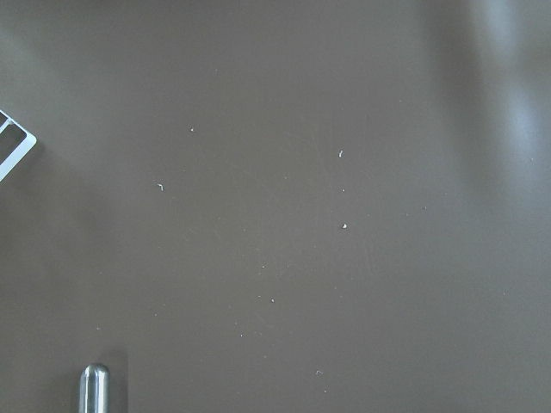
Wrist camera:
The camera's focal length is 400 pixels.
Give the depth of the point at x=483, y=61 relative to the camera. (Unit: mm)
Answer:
From where the picture was taken, the point at x=483, y=61 is about 416 mm away.
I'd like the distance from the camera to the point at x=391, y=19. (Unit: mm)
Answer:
The camera sees the point at x=391, y=19 at a depth of 421 mm.
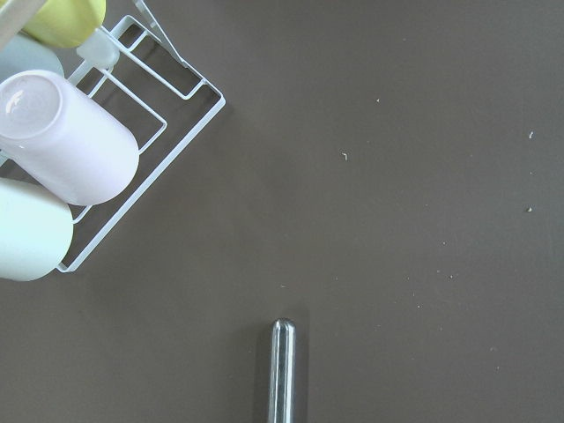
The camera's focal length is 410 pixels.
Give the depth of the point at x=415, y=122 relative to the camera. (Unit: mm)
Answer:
From where the picture was taken, the point at x=415, y=122 is about 392 mm away.
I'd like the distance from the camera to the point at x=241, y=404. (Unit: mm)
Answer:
The camera sees the point at x=241, y=404 at a depth of 378 mm.
